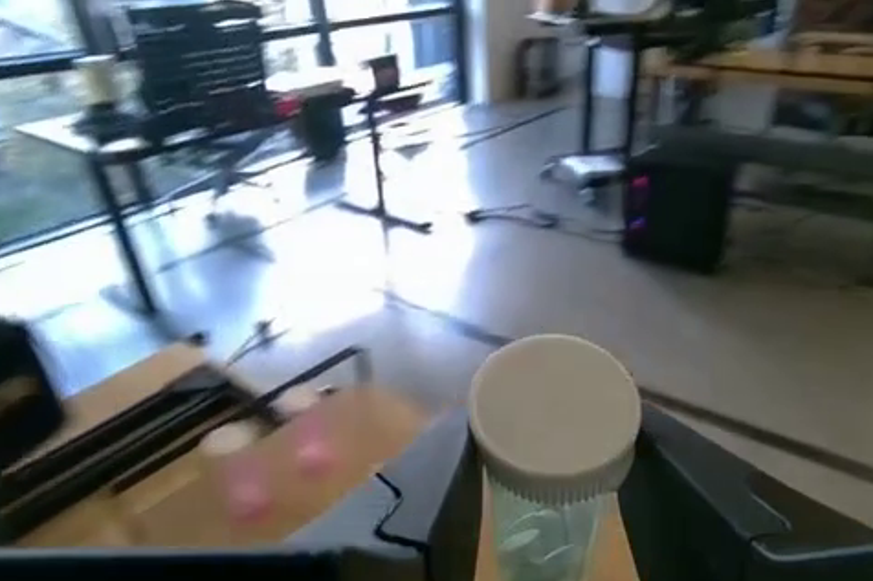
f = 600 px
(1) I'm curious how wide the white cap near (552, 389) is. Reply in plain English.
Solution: The physical width of the white cap near (552, 389) comes out to 2.5 centimetres.
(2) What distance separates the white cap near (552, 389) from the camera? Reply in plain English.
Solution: The camera sees the white cap near (552, 389) at a depth of 9.0 centimetres.
